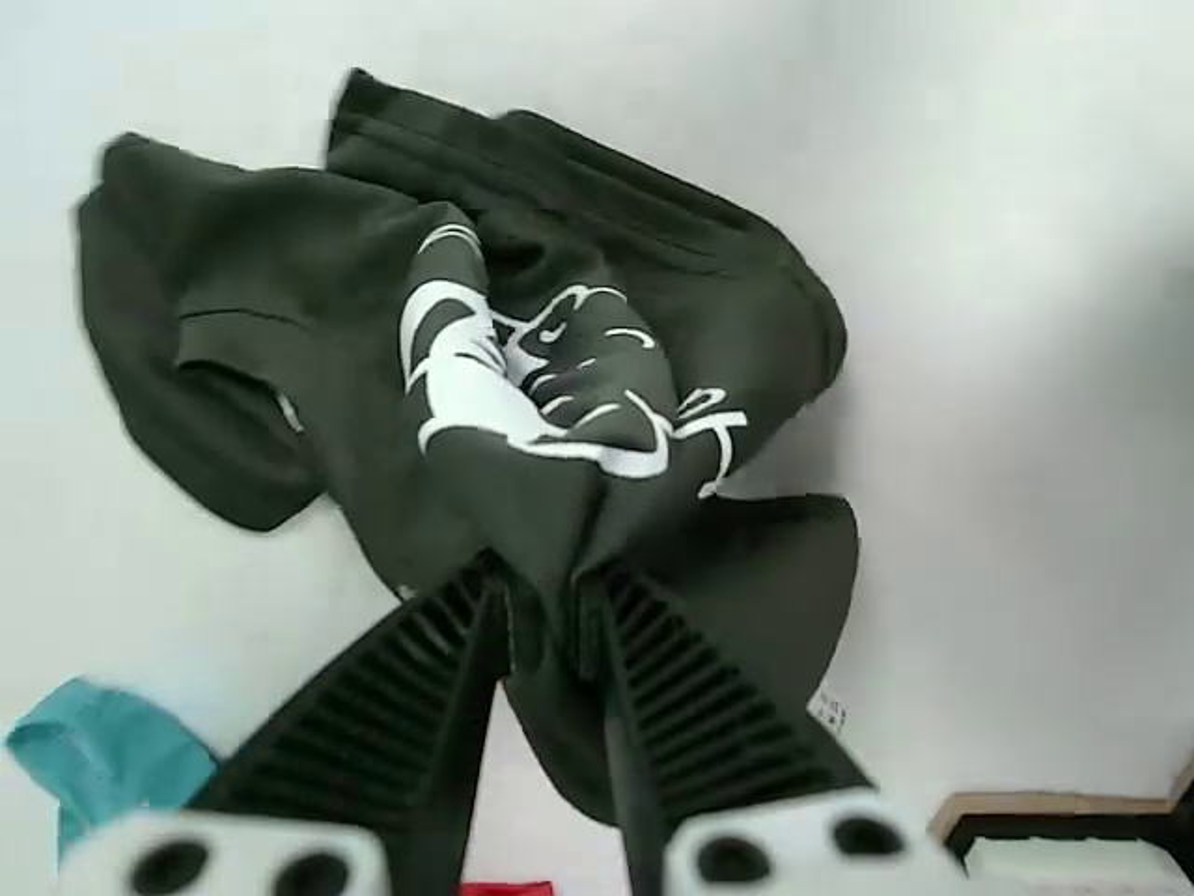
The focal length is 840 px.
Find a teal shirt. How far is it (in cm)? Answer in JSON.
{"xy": [103, 745], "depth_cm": 28.2}
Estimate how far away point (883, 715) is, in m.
0.274
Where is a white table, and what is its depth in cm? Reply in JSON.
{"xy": [1010, 226], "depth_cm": 24.3}
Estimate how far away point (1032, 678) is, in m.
0.265
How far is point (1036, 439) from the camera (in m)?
0.252
